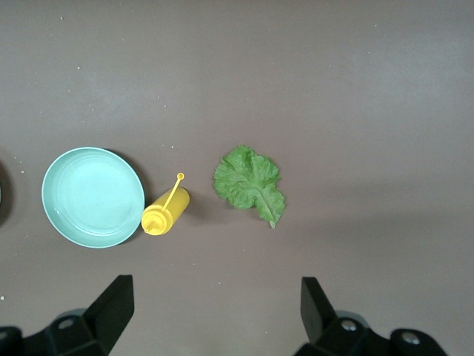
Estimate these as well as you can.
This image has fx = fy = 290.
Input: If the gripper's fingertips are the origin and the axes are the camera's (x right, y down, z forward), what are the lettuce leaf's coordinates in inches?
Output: (1.0, -2.6, 14.9)
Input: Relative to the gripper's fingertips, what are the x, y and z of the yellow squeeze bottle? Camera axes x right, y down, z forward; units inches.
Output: (-3.9, -0.3, 9.8)
